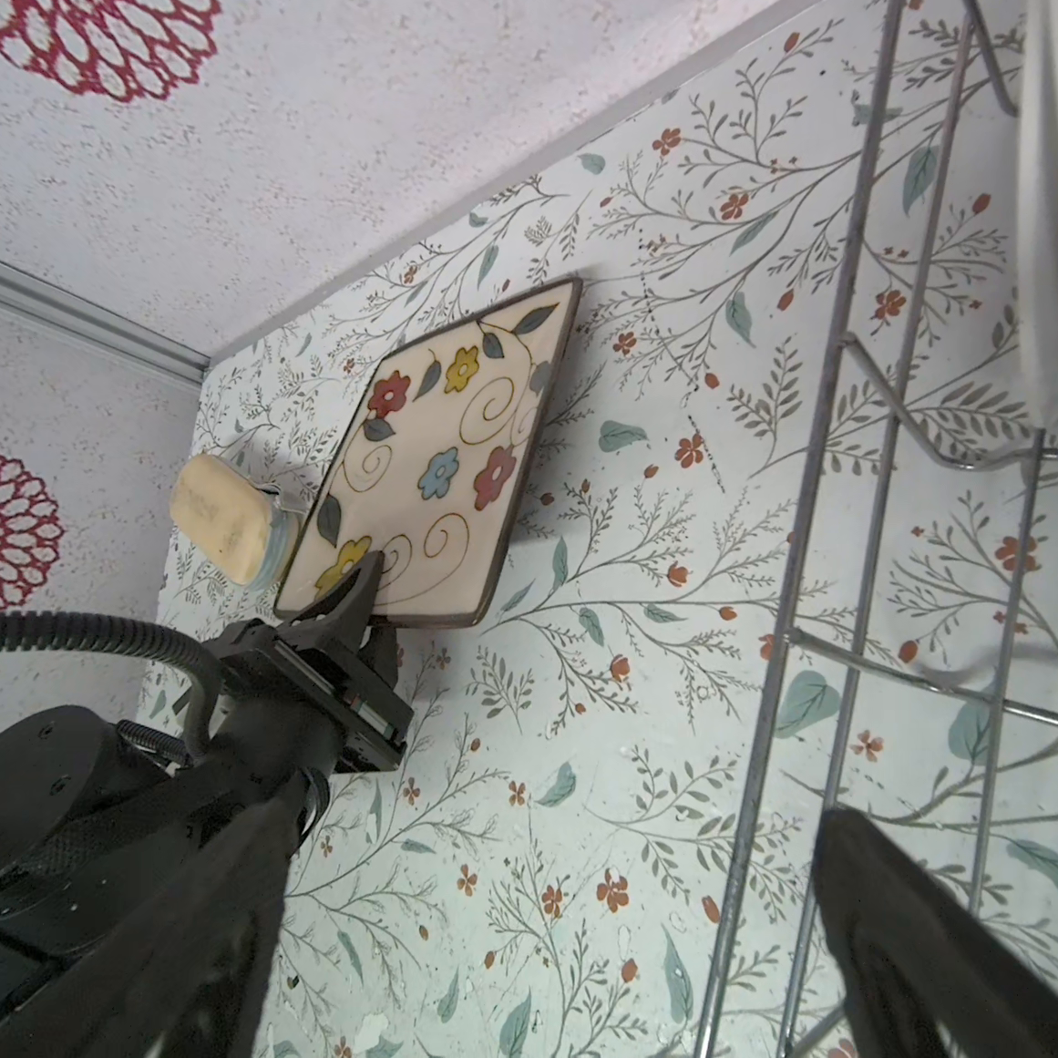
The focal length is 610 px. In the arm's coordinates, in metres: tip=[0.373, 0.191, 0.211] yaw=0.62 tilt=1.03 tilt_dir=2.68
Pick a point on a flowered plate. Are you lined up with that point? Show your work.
Flowered plate: pixel (444, 457)
Where the gripper would land if lowered vertically: (856, 793)
Error right in the picture ≈ -0.204 m
Error up in the picture ≈ 0.180 m
Picture right, in the arm's axes = (cos(yaw), sin(yaw)) = (cos(0.62), sin(0.62)) = (0.814, 0.581)
Picture up, in the arm's axes = (-sin(yaw), cos(yaw)) = (-0.581, 0.814)
Move = error right * picture right + error up * picture up = -0.204 * (0.814, 0.581) + 0.180 * (-0.581, 0.814) = (-0.271, 0.028) m
Target = tip + move = (0.373, 0.191) + (-0.271, 0.028) = (0.102, 0.219) m
Length of the move = sqrt((-0.271)^2 + 0.028^2) = 0.272 m
Lined up (within 0.02 m)? 0.272 >= 0.02, so no
